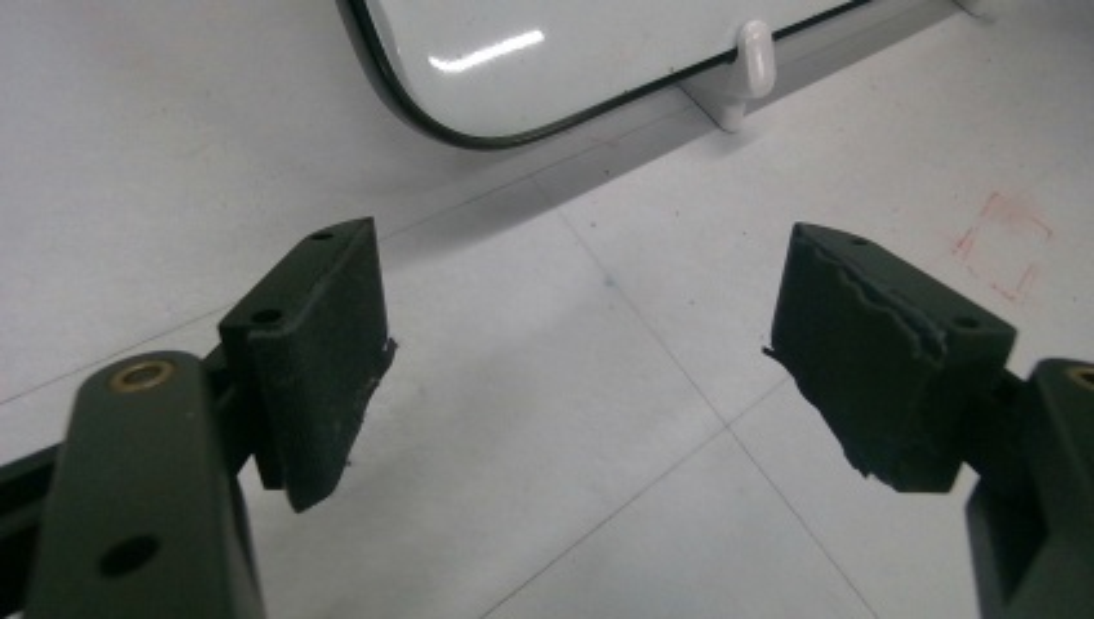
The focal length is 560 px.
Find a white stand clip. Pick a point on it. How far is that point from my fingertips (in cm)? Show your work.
Where the fingertips would meet: pixel (571, 285), depth: about 10.8 cm
White stand clip: pixel (718, 91), depth: about 18.8 cm
Ahead = object depth - fingertip depth = 18.8 - 10.8 = 8.0 cm
Right of the fingertips: about 5.3 cm
Down from the fingertips: about -6.9 cm
Straight-line distance = sqrt(ahead^2 + right^2 + down^2) = sqrt(8.0^2 + 5.3^2 + (-6.9)^2) = 11.8 cm
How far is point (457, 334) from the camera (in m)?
0.145
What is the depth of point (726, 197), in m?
0.183
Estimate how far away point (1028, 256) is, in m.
0.198
